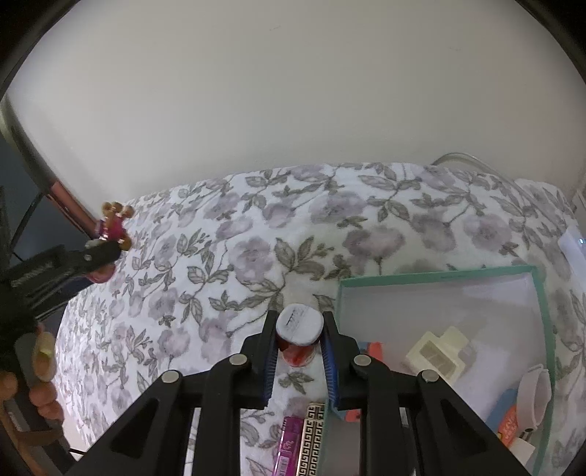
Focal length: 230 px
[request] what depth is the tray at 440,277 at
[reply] Roughly 18 cm.
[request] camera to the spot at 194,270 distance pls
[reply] 32 cm from the camera.
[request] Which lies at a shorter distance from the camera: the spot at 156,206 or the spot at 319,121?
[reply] The spot at 319,121, by the look of it.
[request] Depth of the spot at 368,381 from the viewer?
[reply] 6 cm, roughly.
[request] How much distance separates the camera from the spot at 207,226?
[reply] The camera is 37 cm from the spot at 207,226.
